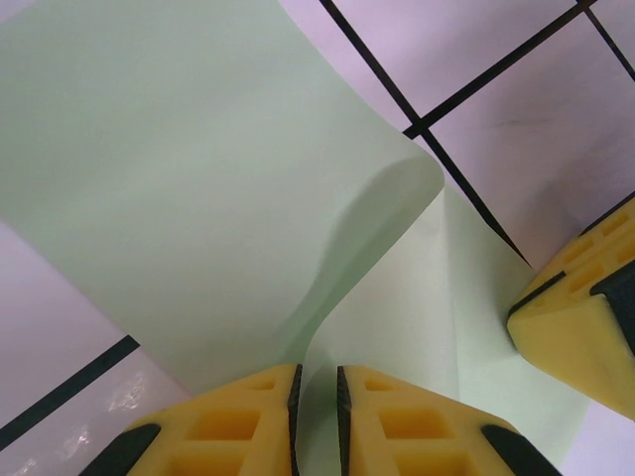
Along the gripper's own axes, the paper @ (196, 171) is offset from the fingertips by 3.4 cm to the left, 4.2 cm up and 3.5 cm forward.
